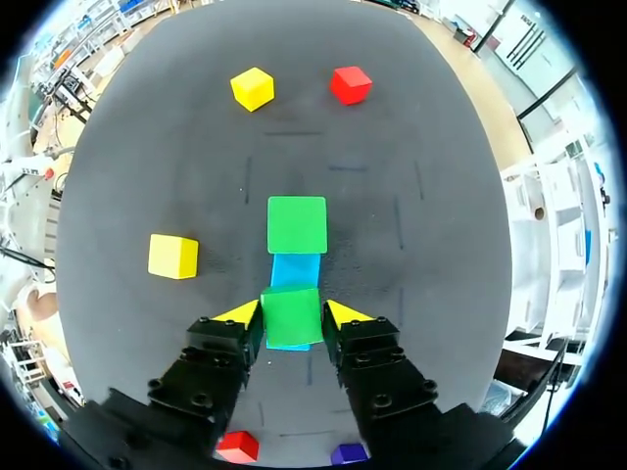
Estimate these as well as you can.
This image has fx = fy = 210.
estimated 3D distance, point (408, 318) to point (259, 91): 249 millimetres
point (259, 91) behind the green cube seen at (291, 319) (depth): 66 millimetres
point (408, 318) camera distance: 155 millimetres
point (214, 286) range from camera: 153 millimetres
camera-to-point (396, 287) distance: 159 millimetres
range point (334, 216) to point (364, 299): 72 millimetres
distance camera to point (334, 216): 166 millimetres
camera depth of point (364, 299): 156 millimetres
